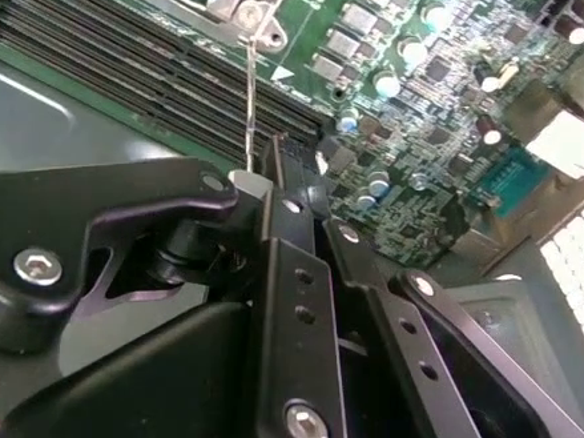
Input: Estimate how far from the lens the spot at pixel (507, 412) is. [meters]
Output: 0.099 m.
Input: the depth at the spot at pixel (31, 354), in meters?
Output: 0.070 m.
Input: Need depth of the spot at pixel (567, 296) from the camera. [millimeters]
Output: 178 mm.
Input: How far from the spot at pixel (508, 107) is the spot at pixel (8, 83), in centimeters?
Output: 19.7 cm.
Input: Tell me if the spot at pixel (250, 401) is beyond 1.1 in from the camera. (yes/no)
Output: Yes.
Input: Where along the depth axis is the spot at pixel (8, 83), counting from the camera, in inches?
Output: 7.9 in.
